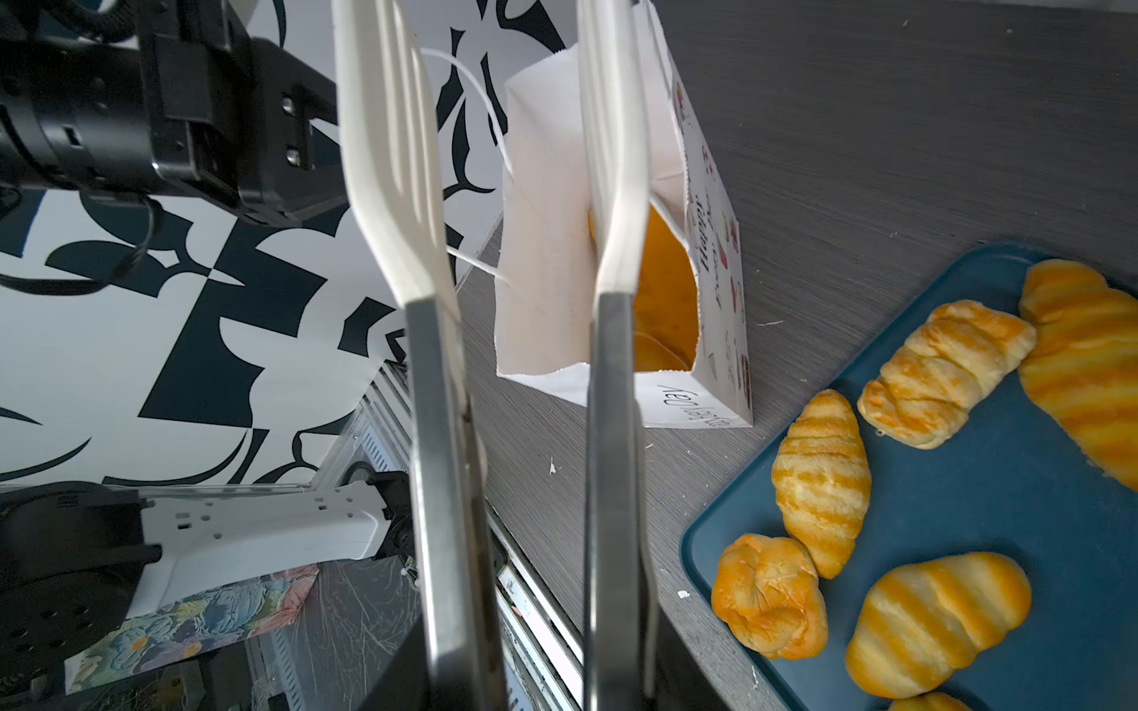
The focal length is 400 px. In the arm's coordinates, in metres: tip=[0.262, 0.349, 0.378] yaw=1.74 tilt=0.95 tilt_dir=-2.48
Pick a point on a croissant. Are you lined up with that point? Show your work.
Croissant: at (954, 359)
Spot straight below the gripper: (538, 587)
Gap right in the picture ~ 0.163 m
Gap up in the picture ~ 0.111 m
Picture right, in the arm's axes = (cos(yaw), sin(yaw)) = (cos(1.74), sin(1.74)) = (-0.168, 0.986)
Picture up, in the arm's axes = (-sin(yaw), cos(yaw)) = (-0.986, -0.168)
Move = gap right * picture right + gap up * picture up = 0.163 * (-0.168, 0.986) + 0.111 * (-0.986, -0.168) = (-0.137, 0.142) m
New position = tip + move = (0.262, 0.349) + (-0.137, 0.142) = (0.125, 0.491) m
Length of the move = sqrt((-0.137)**2 + 0.142**2) = 0.197 m
Lined up (within 0.02 m)? 0.197 >= 0.02, so no
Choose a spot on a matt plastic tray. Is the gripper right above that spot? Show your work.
Matt plastic tray: at (1005, 490)
Spot straight below the gripper: (538, 587)
Gap right in the picture ~ 0.178 m
Gap up in the picture ~ 0.025 m
Picture right, in the arm's axes = (cos(yaw), sin(yaw)) = (cos(1.74), sin(1.74)) = (-0.168, 0.986)
Picture up, in the arm's axes = (-sin(yaw), cos(yaw)) = (-0.986, -0.168)
Move = gap right * picture right + gap up * picture up = 0.178 * (-0.168, 0.986) + 0.025 * (-0.986, -0.168) = (-0.055, 0.171) m
New position = tip + move = (0.262, 0.349) + (-0.055, 0.171) = (0.207, 0.520) m
Length of the move = sqrt((-0.055)**2 + 0.171**2) = 0.180 m
Lined up (within 0.02 m)? 0.180 >= 0.02, so no
